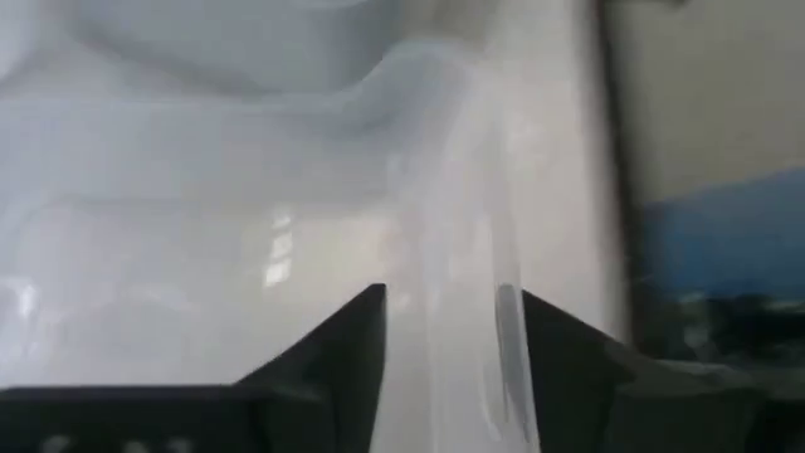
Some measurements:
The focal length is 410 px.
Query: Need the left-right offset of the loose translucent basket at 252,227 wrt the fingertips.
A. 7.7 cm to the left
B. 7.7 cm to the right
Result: A
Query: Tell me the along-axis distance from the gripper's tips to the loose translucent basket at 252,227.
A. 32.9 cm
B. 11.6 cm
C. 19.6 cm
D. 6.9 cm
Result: D
